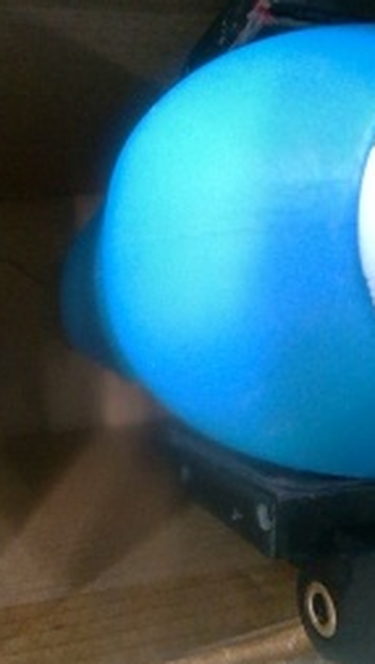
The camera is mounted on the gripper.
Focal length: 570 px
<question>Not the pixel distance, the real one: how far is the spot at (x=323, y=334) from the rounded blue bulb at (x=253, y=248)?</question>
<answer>1.2 centimeters</answer>
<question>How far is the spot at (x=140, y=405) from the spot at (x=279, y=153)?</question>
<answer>17.8 centimeters</answer>
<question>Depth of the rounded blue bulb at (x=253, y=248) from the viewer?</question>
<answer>6.3 centimeters</answer>
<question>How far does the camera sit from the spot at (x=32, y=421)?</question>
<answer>22.2 centimeters</answer>
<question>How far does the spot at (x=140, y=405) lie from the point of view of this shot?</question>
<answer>23.2 centimeters</answer>
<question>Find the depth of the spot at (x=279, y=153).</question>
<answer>6.3 centimeters</answer>
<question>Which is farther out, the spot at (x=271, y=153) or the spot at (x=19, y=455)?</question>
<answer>the spot at (x=19, y=455)</answer>
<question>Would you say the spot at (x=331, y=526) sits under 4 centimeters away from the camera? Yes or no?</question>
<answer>no</answer>
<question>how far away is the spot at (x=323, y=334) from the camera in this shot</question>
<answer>6.1 centimeters</answer>
